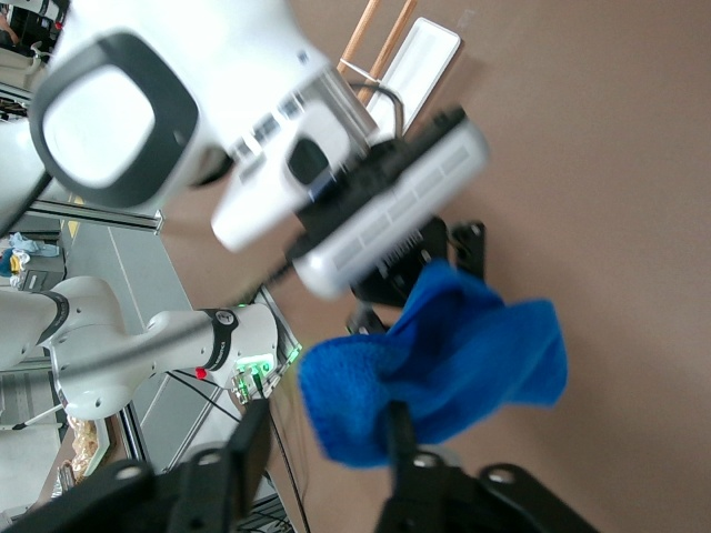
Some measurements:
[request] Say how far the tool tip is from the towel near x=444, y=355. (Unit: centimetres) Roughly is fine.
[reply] The fingertips are 6 centimeters from the towel near x=444, y=355.
